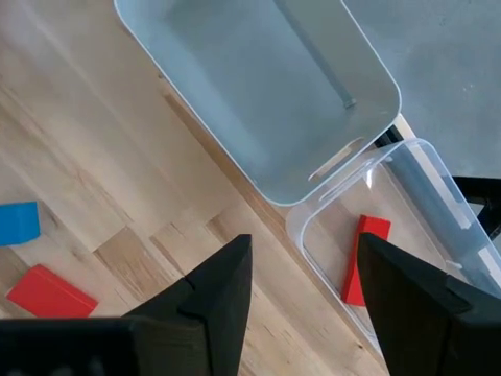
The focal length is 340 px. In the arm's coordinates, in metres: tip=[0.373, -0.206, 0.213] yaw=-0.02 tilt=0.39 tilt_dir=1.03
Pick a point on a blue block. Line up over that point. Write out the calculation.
Blue block: at (6, 222)
Going straight down, the gripper lands at: (243, 204)
Offset right in the picture ≈ -0.183 m
Offset up in the picture ≈ -0.010 m
Picture right, in the arm's axes = (cos(yaw), sin(yaw)) = (cos(-0.02), sin(-0.02)) = (1.000, -0.020)
Picture up, in the arm's axes = (-sin(yaw), cos(yaw)) = (0.020, 1.000)
Move = offset right × picture right + offset up × picture up = -0.183 × (1.000, -0.020) + (-0.010) × (0.020, 1.000) = (-0.183, -0.006) m
New position = tip + move = (0.373, -0.206) + (-0.183, -0.006) = (0.190, -0.212) m
Length of the move = √((-0.183)² + (-0.006)²) = 0.183 m
Lined up already (within 0.02 m)? 0.183 ≥ 0.02, so no
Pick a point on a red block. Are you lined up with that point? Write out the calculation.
Red block: at (44, 294)
Going straight down, the gripper lands at: (243, 204)
Offset right in the picture ≈ -0.169 m
Offset up in the picture ≈ -0.072 m
Picture right, in the arm's axes = (cos(yaw), sin(yaw)) = (cos(-0.02), sin(-0.02)) = (1.000, -0.020)
Picture up, in the arm's axes = (-sin(yaw), cos(yaw)) = (0.020, 1.000)
Move = offset right × picture right + offset up × picture up = -0.169 × (1.000, -0.020) + (-0.072) × (0.020, 1.000) = (-0.170, -0.069) m
New position = tip + move = (0.373, -0.206) + (-0.170, -0.069) = (0.203, -0.275) m
Length of the move = √((-0.170)² + (-0.069)²) = 0.183 m
Lined up (within 0.02 m)? 0.183 ≥ 0.02, so no
